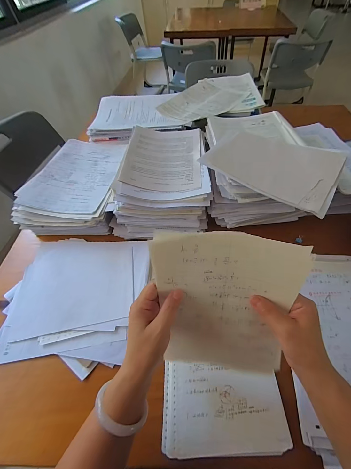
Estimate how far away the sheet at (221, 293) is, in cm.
32.0
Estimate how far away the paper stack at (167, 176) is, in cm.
61.3
